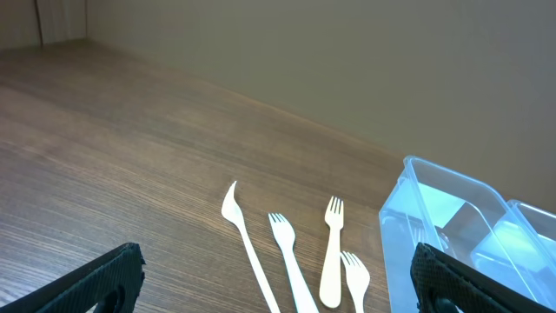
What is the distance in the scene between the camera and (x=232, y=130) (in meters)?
0.491

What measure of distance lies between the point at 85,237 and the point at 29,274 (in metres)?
0.045

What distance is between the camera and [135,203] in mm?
304

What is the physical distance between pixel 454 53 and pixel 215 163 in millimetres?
466

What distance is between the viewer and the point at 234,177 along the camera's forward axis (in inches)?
15.37

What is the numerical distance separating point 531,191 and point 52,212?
835 mm

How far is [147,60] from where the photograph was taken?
24.95 inches

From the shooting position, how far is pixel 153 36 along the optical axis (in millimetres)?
611

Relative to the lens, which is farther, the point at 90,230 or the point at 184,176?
the point at 184,176

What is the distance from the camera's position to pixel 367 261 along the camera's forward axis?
33.6cm

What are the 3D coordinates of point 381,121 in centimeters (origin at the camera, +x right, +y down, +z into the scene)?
(21.8, -7.7, 59.7)

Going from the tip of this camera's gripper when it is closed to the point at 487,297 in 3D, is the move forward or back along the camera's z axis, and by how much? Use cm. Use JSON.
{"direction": "back", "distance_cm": 3.4}

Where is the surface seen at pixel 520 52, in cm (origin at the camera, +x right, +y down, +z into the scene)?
(42.0, -18.2, 48.4)

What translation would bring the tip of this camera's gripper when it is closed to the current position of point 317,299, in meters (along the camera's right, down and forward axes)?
(0.039, 0.105, 0.180)

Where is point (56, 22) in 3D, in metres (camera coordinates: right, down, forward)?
(-0.448, -0.274, 0.564)

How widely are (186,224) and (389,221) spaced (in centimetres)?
25.8

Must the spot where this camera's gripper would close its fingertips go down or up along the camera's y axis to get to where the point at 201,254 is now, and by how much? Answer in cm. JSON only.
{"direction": "down", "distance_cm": 6.2}

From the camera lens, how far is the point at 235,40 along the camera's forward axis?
578 millimetres

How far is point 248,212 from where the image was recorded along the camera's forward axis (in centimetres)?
34.3

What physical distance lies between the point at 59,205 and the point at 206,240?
0.480 ft

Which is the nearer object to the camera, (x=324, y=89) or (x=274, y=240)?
(x=274, y=240)

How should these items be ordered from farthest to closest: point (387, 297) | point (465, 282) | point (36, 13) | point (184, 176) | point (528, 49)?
point (36, 13) → point (528, 49) → point (184, 176) → point (387, 297) → point (465, 282)

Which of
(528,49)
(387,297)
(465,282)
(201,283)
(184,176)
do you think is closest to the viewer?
(465,282)

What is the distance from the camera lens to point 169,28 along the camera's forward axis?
0.594 metres

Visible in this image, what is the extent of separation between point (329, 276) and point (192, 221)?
15.8 centimetres

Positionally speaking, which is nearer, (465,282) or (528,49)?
(465,282)

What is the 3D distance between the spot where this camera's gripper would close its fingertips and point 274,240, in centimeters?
23.2
